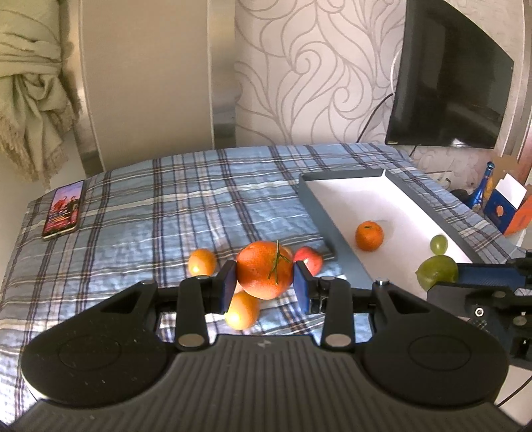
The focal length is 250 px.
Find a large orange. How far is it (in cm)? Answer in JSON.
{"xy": [265, 270], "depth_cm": 13.6}
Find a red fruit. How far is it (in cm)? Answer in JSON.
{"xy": [305, 254], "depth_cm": 25.9}
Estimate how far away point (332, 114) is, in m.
0.66
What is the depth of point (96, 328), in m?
0.06
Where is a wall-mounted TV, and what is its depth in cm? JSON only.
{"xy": [455, 74], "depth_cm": 57.3}
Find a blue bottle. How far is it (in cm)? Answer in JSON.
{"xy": [475, 198], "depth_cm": 94.7}
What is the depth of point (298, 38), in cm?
50.7
